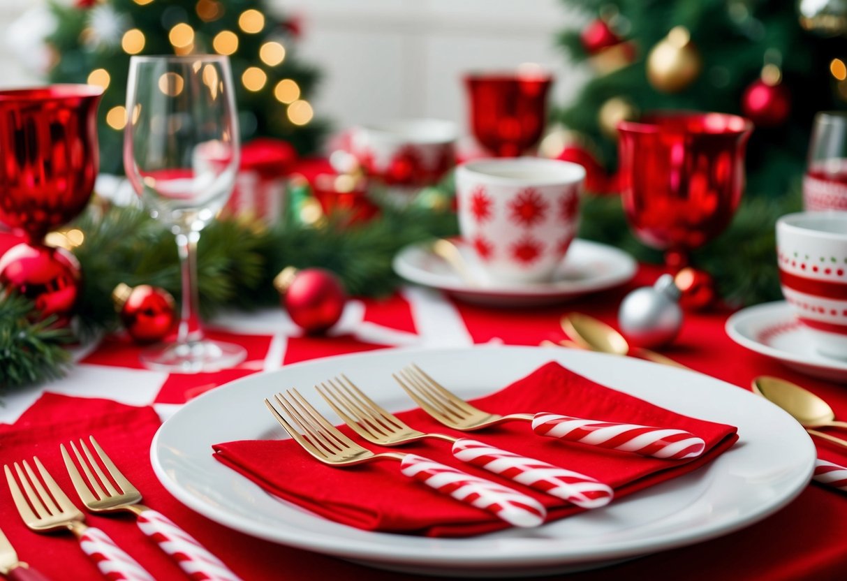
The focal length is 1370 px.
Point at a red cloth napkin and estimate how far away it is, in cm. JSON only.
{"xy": [459, 519], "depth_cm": 58.2}
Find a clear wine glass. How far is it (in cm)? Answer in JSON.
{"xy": [185, 177], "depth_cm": 84.0}
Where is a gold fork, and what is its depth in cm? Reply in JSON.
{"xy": [547, 421], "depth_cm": 65.8}
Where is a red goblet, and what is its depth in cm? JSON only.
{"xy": [682, 178], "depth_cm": 93.9}
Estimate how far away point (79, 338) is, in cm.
89.5
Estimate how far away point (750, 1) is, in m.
1.25
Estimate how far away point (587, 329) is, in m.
0.89
